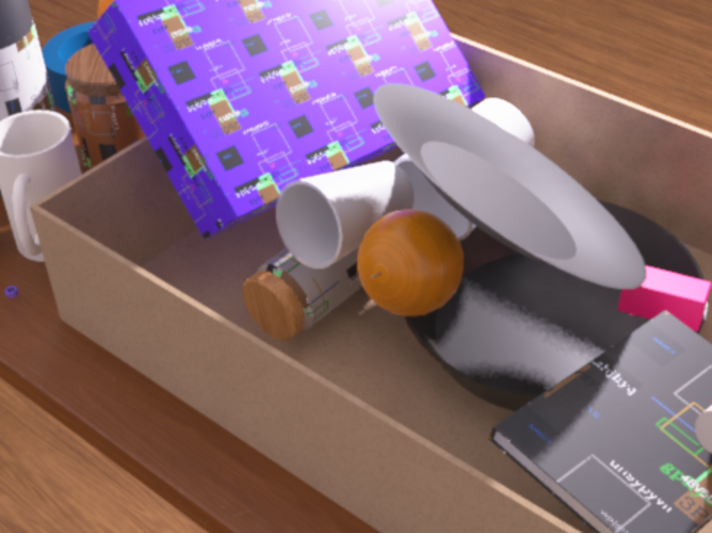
Could you estimate how far the box at 276,66 is from the camera? (in mm)
Answer: 1060 mm
Check: the point at 41,125 nearer than 2000 mm to camera? Return a boolean.
Answer: True
Distance from camera: which is greater, the point at 294,397 or the point at 252,240?
Answer: The point at 252,240
Seen from the camera, which is farther off, the cup at 350,205 or the point at 95,51?
Answer: The point at 95,51
What's the as-the-crow-flies distance from the box at 276,66 to the cup at 350,205? (in mm)
Answer: 145 mm
From this vantage point, how far off is the point at 58,90? (in mm)
Answer: 1346 mm
